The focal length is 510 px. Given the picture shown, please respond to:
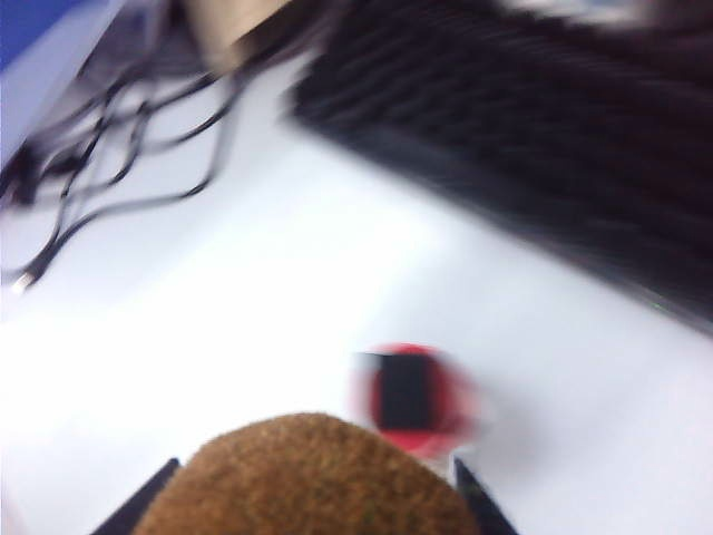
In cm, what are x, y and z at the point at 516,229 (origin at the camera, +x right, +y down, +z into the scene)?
(8.5, -2.0, 28.0)

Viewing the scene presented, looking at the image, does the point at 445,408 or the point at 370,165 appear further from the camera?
the point at 370,165

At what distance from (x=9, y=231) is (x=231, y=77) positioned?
0.214 m

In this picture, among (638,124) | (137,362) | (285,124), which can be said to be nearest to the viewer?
(638,124)

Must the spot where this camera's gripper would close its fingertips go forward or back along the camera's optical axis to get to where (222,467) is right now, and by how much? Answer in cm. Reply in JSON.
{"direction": "back", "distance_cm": 2.5}

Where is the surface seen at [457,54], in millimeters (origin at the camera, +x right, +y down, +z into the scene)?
(58, -130, 312)

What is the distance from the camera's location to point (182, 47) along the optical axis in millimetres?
392

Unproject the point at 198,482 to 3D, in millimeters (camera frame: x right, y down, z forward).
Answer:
(-22, 29, 68)

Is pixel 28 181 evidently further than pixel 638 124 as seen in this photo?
Yes

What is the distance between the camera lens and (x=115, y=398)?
32.5 cm

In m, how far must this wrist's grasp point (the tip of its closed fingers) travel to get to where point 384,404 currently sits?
0.136

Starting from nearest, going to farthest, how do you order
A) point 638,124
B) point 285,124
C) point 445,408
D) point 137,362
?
point 445,408 < point 638,124 < point 137,362 < point 285,124

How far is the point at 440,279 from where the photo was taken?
30.1cm

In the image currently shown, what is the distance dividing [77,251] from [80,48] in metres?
0.177

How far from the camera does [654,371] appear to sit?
0.256 metres

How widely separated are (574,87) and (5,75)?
459 millimetres

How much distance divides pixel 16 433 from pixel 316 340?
21.2cm

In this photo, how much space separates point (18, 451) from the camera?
32.7cm

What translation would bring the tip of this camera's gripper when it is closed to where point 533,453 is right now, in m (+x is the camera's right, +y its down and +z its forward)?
(0.094, 0.057, 0.160)

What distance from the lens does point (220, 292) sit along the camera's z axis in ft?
1.101

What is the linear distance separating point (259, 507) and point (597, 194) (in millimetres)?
244

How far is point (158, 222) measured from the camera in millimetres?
371

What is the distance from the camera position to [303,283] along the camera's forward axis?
32.3cm

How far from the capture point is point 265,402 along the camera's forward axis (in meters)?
0.299

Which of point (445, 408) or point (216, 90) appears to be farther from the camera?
point (216, 90)

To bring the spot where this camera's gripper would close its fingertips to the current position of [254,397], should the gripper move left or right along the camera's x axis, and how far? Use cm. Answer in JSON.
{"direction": "left", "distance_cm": 5.6}

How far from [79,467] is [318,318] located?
173 millimetres
